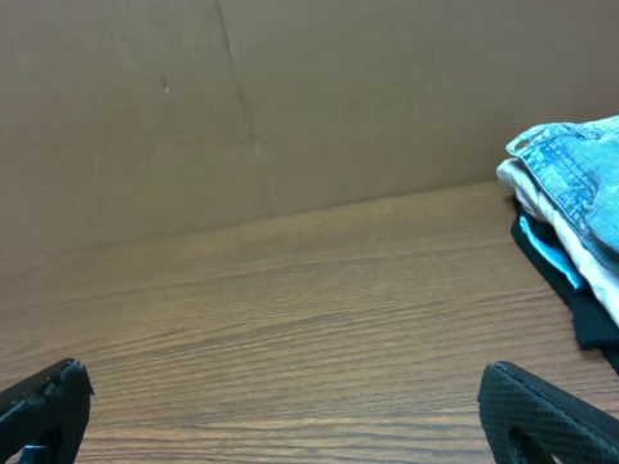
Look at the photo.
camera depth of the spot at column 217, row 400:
34.1 cm.
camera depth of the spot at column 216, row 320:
43.9 cm.
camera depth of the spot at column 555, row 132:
46.0 cm.
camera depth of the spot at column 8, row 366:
43.5 cm.
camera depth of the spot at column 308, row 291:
45.2 cm.
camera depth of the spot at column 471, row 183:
61.2 cm.
